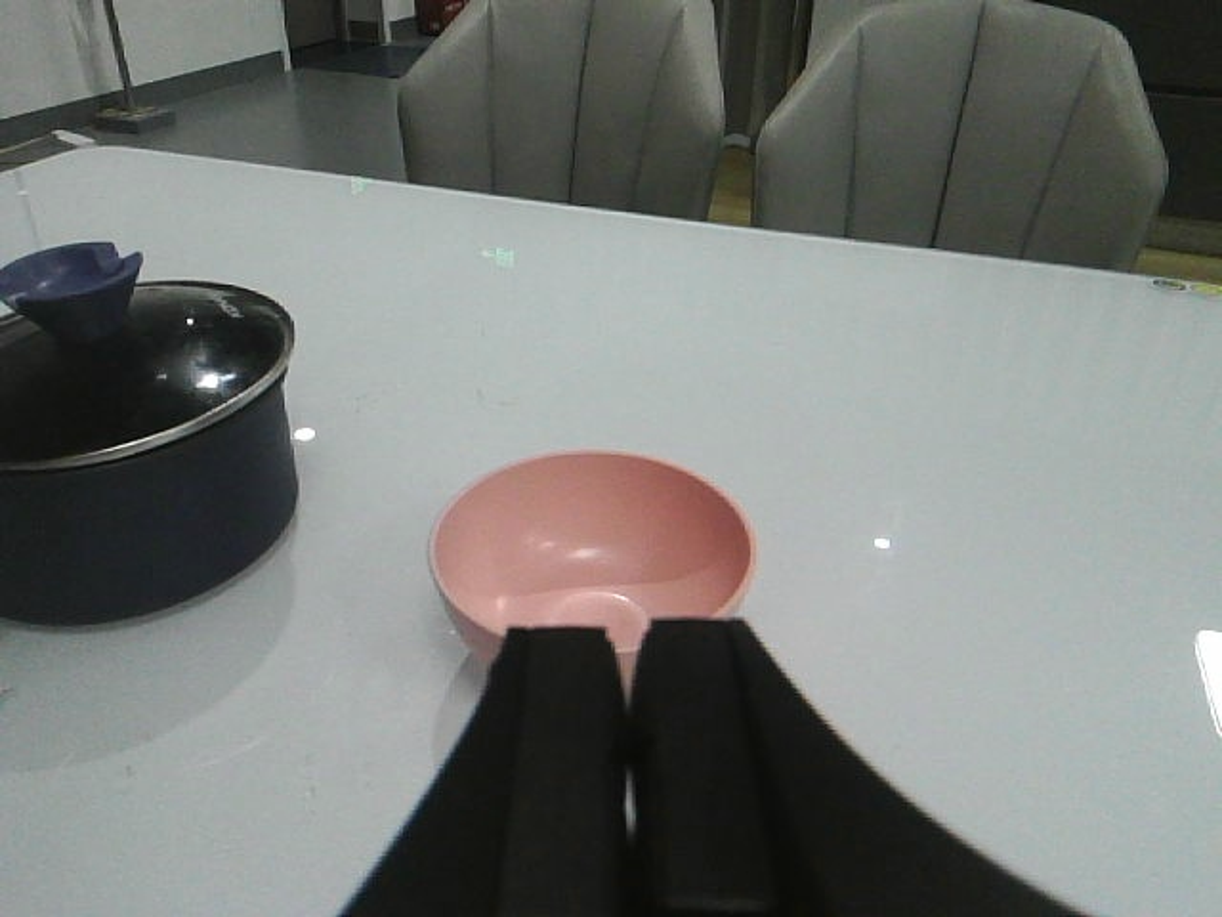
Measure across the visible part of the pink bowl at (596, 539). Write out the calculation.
True span ≈ 13.2 cm
Opposite edges: (430, 552), (752, 561)
Apparent span = √((752 - 430)² + (561 - 552)²) = 322 px
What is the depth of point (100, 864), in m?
0.324
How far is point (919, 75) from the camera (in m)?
1.155
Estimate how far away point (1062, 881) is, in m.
0.325
